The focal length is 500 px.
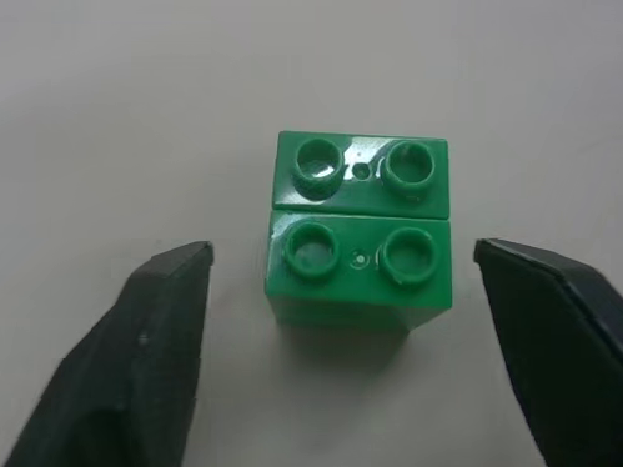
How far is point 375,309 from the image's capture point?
0.090 meters

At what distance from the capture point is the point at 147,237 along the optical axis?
11.4cm

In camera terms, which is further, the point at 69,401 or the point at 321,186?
the point at 321,186

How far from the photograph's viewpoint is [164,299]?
0.249 feet

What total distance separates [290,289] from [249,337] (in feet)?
0.083

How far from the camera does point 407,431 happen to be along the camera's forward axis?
10.0cm

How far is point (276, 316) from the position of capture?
99mm

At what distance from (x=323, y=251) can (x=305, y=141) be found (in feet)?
0.070

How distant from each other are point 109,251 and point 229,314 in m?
0.033

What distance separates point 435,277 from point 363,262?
12mm

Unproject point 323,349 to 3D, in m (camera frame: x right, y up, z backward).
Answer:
(0.003, -0.024, -0.105)

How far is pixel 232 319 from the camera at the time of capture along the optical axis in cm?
10.6

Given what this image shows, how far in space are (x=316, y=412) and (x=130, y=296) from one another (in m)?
0.047

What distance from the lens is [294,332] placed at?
0.106m

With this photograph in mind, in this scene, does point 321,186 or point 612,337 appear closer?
point 612,337

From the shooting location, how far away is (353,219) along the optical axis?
90 mm

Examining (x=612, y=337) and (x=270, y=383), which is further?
(x=270, y=383)

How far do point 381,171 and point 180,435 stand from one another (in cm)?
5.7

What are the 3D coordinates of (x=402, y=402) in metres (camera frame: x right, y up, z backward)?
(0.018, -0.034, -0.101)

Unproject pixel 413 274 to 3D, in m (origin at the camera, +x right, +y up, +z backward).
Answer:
(0.018, -0.007, -0.086)

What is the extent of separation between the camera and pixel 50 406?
0.195ft
